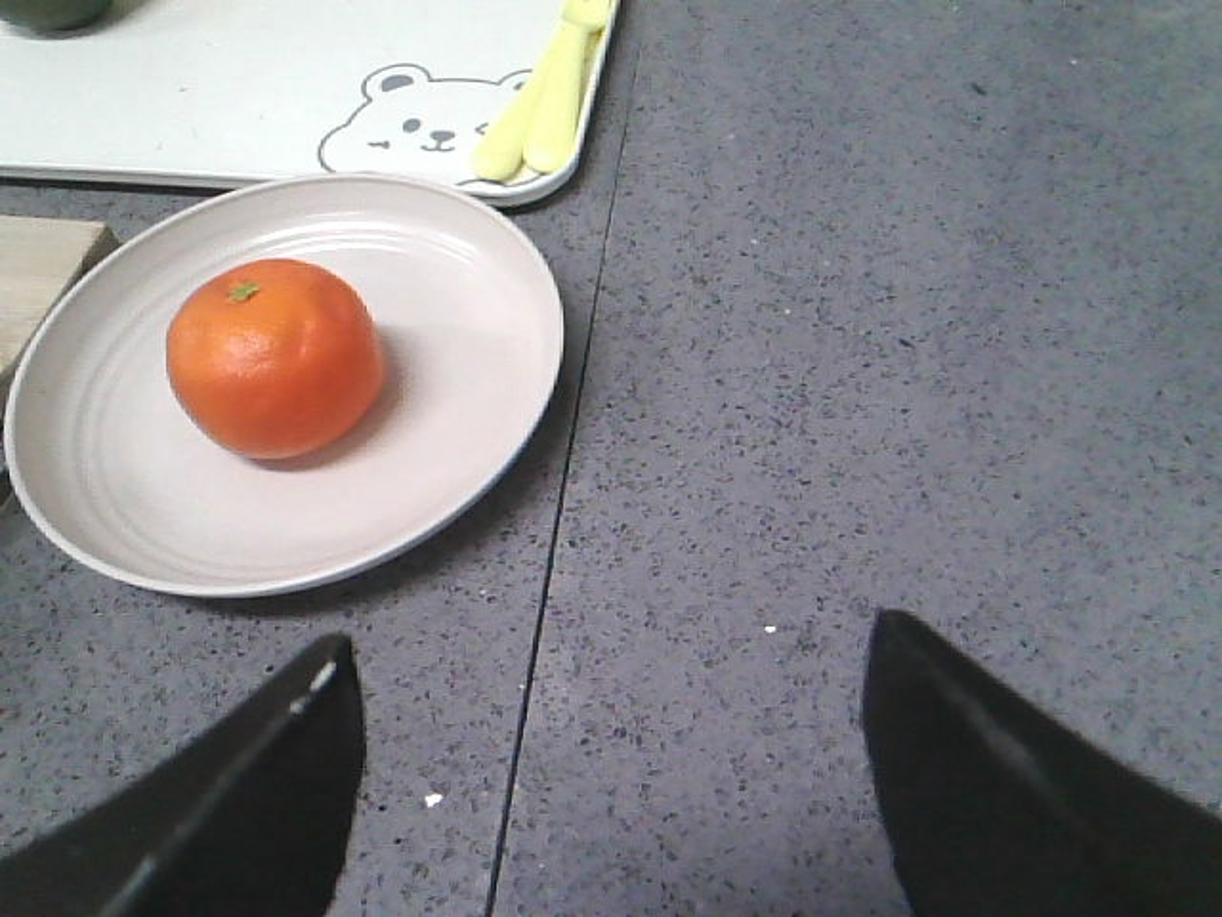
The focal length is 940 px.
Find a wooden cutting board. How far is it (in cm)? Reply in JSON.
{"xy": [44, 253], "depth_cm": 40.6}
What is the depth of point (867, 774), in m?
0.268
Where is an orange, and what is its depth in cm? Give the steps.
Location: (273, 352)
Edges: (181, 405), (367, 312)
Apparent size = √((367 − 181)² + (405 − 312)²) = 208 px
Actual size ≈ 6.9 cm
Depth = focal length × actual size ÷ apparent size = 940 × 6.9 ÷ 208 = 31.2 cm
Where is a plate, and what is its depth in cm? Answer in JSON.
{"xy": [121, 482], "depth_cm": 34.0}
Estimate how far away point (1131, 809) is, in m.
0.072
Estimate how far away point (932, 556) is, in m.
0.309
